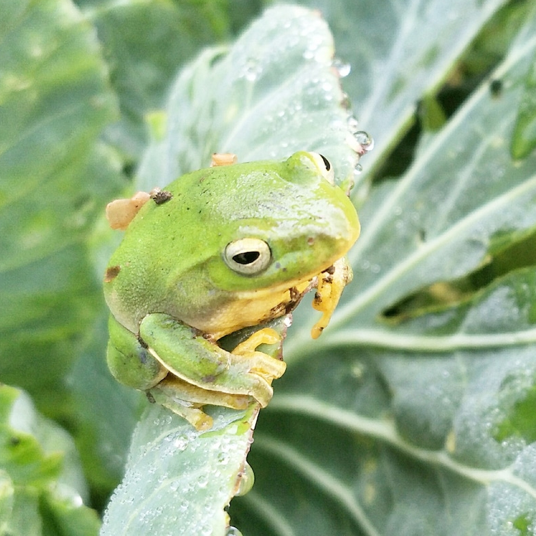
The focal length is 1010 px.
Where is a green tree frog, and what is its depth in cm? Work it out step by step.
Location: (221, 276)
Opposite edges: (129, 384), (325, 159)
Apparent span = sqrt((325 - 129)^2 + (384 - 159)^2) = 298 px
Actual span ≈ 3.8 cm
Distance from the camera = focal length * actual span / apparent span = 1010 * 3.8 / 298 = 12.9 cm
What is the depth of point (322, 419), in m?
0.176
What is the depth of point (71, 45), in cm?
16.7
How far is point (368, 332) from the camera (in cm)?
17.3
